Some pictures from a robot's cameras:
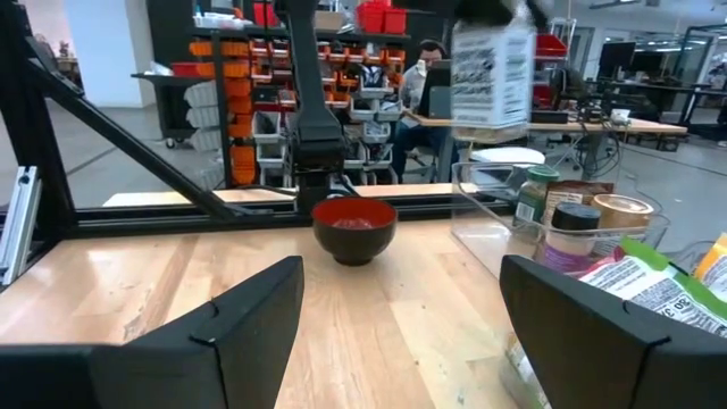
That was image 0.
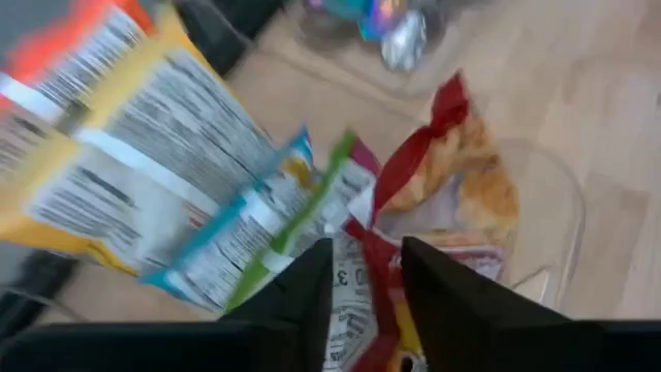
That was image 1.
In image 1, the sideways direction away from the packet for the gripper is right.
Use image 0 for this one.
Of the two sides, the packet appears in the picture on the right.
